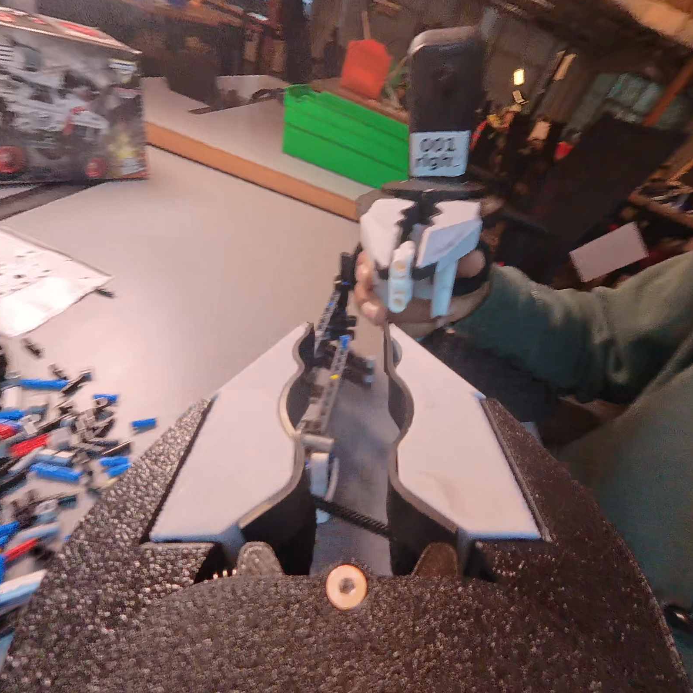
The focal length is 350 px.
(1) The point at (625,88) is how far from the camera? Report lengths in cm. Just the number.
Solution: 504
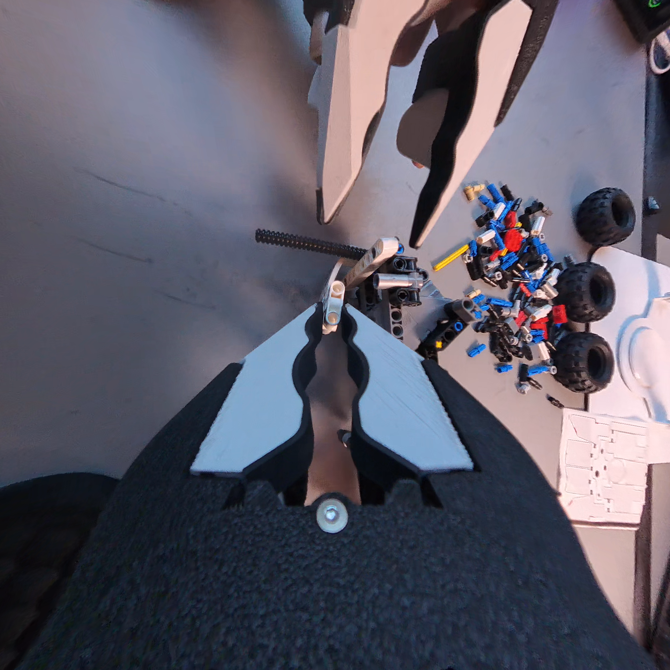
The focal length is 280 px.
(2) The point at (504,292) is how far from the camera? Report lengths in cm. Just the number.
Solution: 25
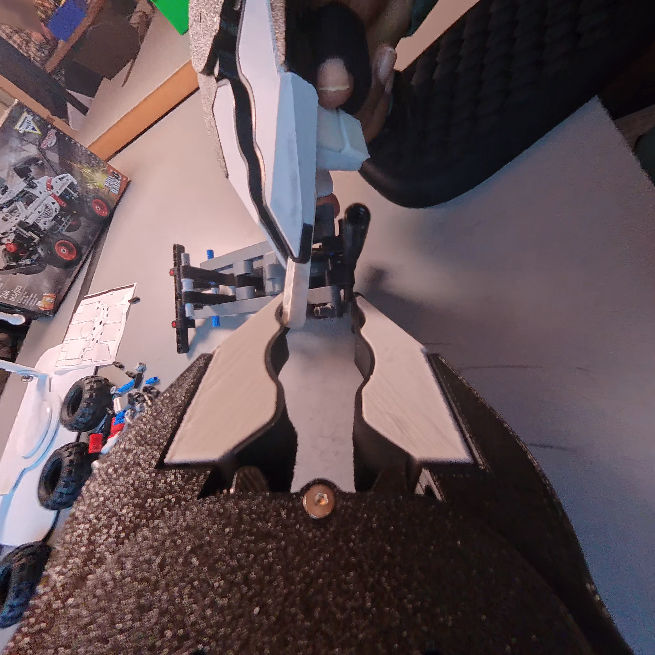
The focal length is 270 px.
(3) The point at (437,202) is how far from the camera? Report lengths in cm. Just the number.
Solution: 19
